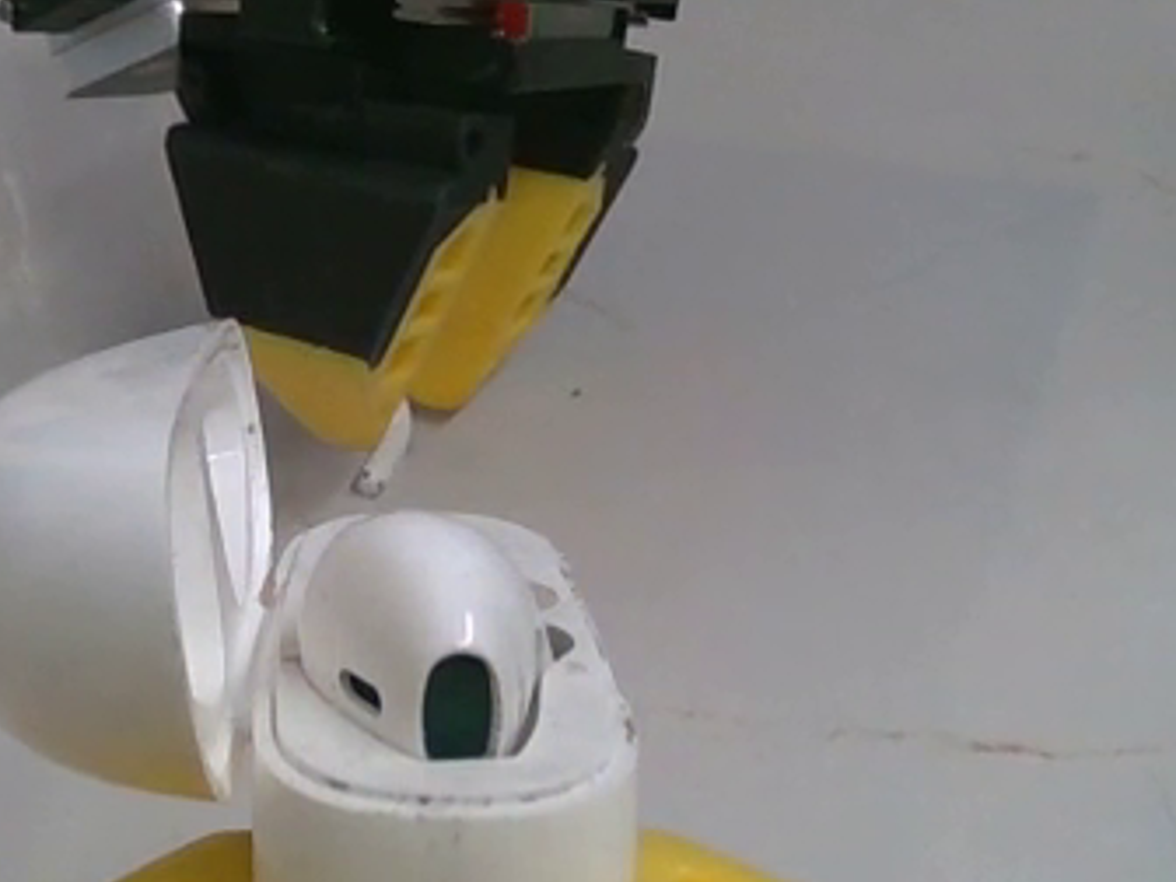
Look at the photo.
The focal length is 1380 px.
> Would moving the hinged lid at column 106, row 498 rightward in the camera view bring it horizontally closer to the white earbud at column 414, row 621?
Yes
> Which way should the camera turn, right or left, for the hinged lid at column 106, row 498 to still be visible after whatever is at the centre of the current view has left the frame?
Left
